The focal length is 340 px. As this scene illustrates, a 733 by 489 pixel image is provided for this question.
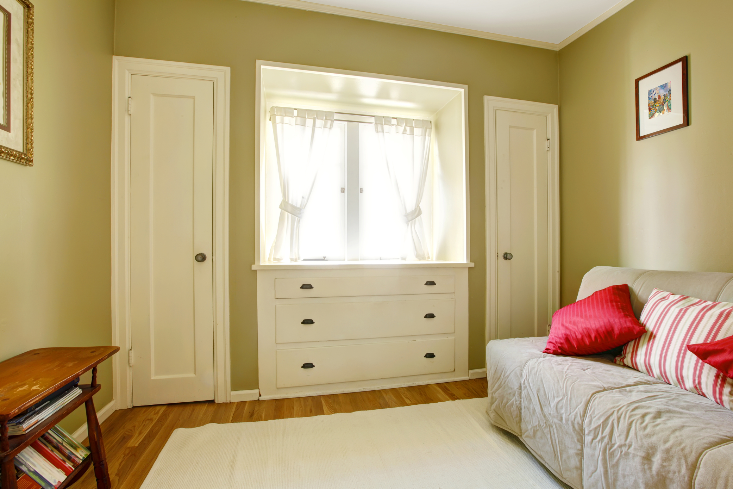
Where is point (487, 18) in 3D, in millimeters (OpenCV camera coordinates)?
(867, -1617, 2424)

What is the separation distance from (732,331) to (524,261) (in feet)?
4.74

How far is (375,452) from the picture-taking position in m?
1.66

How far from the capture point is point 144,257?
2.09 metres

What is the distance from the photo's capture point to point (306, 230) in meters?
2.77

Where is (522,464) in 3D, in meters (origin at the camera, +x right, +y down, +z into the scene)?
(0.72, 1.01, 1.55)

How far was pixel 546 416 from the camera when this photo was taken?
1.45 m

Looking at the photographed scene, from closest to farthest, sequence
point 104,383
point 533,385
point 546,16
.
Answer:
point 533,385
point 104,383
point 546,16

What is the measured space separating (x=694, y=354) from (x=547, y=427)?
2.01 ft

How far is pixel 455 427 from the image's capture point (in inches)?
73.8

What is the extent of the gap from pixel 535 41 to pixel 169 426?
12.0ft

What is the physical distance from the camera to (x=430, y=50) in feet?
8.31

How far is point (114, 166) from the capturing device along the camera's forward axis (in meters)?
2.03

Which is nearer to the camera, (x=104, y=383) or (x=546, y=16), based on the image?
(x=104, y=383)

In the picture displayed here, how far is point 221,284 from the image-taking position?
217 centimetres

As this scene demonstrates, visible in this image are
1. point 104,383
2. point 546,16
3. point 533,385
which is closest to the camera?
point 533,385

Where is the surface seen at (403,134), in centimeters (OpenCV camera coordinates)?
(32, -95, 293)

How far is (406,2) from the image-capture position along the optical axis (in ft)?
7.44

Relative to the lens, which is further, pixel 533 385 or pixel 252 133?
pixel 252 133

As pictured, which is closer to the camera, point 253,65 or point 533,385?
point 533,385

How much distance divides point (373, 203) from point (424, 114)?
3.08 ft

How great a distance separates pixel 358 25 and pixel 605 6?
1.69 metres

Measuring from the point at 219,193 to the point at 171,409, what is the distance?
136 centimetres
